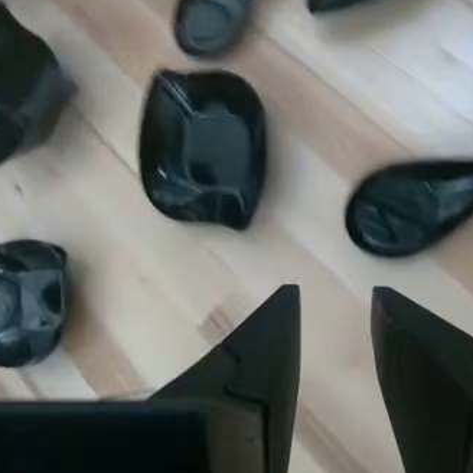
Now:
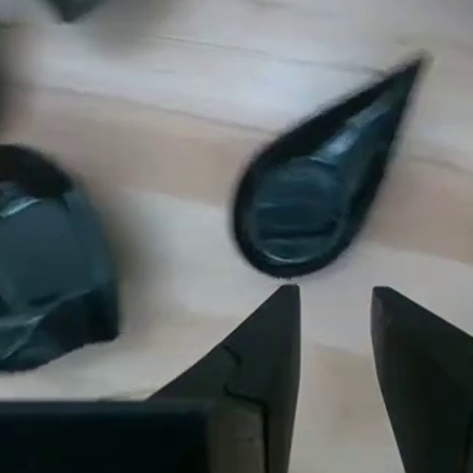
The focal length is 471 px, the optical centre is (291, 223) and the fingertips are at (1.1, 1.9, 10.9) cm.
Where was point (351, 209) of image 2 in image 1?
[432, 230]
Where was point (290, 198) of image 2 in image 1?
[395, 201]
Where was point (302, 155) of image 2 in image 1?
[420, 178]
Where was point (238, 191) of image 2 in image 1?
[365, 180]
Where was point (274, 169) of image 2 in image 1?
[396, 177]
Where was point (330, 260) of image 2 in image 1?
[402, 256]
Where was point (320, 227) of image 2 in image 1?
[405, 230]
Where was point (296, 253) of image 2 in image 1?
[382, 239]
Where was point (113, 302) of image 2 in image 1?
[250, 206]
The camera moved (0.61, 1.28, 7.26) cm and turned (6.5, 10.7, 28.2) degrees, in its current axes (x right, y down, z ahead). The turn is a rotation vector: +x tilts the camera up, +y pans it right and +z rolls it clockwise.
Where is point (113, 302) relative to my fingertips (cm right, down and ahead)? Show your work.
Same point in image 1: (250, 206)
Lens distortion: small
Without the rotation = (250, 206) rotated by (-6.5, -10.7, -28.2) degrees = (172, 302)
Shift in x = 172 − 113 = 59 px
Pixels from centre = 172 − 291 = -119 px
Depth = (focal length × move right − pixels from centre × move ahead) / shift = (471 × 0.61 − (-119) × 7.26) / 59 = (287.31 − (-863.94)) / 59 = 1151.25 / 59 = 19.5 cm
Right of the camera = (x − centre x) × depth / focal length = (113 − 291) × 19.5 / 471 = -7.4 cm
Down from the camera = (y − centre y) × depth / focal length = (302 − 223) × 19.5 / 471 = 3.3 cm
From the fingertips = (right, down, depth) − fingertips = (-7.4, 3.3, 19.5) − (1.1, 1.9, 10.9) = (-8.5, 1.4, 8.6) cm
Would closing now pinch that exact spot? no
